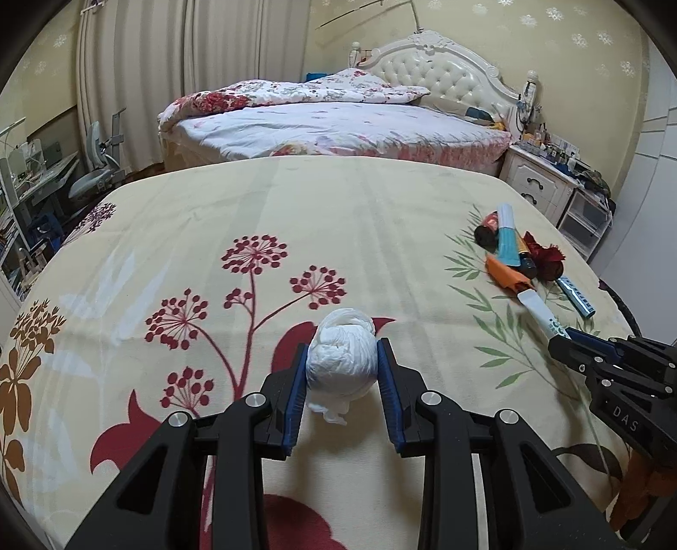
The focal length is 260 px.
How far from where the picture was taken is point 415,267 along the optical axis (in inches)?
8.40

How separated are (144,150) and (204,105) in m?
1.630

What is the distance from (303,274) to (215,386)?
10.5 centimetres

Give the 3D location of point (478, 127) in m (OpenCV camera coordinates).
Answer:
(0.843, -0.903, 1.244)

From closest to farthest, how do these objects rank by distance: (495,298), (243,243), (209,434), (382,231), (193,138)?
1. (209,434)
2. (495,298)
3. (243,243)
4. (382,231)
5. (193,138)

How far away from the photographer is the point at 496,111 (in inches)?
56.42

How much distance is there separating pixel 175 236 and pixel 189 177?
0.558ft

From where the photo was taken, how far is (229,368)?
13.7cm

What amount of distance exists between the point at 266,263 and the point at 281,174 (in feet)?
0.613

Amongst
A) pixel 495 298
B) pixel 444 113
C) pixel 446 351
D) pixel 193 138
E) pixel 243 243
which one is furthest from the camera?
pixel 444 113

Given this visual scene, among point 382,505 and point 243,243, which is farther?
point 243,243

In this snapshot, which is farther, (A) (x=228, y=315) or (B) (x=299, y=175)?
(B) (x=299, y=175)

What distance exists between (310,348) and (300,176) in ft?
0.926

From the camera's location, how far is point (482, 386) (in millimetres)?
136

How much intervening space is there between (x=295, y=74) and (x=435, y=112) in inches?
75.81

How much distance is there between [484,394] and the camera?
0.132 metres

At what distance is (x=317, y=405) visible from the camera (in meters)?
0.102

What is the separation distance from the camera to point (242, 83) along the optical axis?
1.399m

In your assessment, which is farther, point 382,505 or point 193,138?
point 193,138

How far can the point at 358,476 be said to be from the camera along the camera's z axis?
99 mm

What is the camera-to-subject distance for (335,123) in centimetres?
66.7

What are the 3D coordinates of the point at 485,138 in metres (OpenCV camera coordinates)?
(0.747, -0.707, 1.063)

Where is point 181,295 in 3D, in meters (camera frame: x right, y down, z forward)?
(-0.120, 0.014, 0.175)
